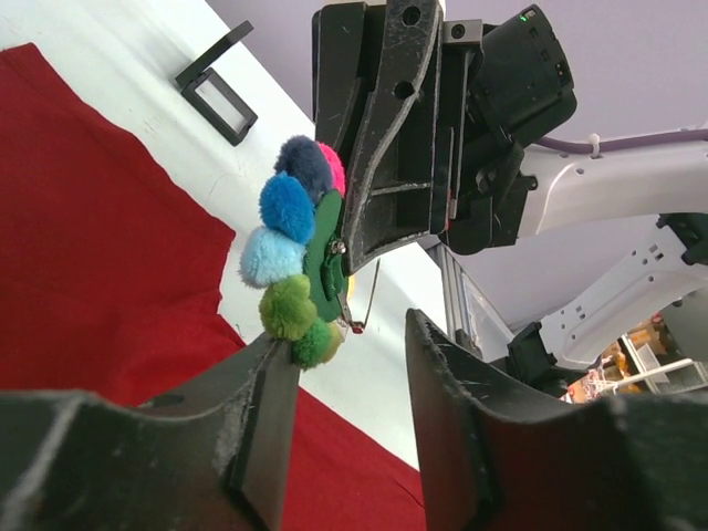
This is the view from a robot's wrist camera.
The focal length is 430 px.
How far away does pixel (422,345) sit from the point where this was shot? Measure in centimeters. Around 11.0 cm
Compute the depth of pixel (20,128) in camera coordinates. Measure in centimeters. Around 25.1 cm
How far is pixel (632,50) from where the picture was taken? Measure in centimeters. Around 59.4 cm
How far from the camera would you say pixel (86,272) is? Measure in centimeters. Around 24.3 cm
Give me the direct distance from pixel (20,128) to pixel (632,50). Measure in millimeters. Around 709 mm
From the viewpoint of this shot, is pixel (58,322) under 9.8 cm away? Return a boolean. False
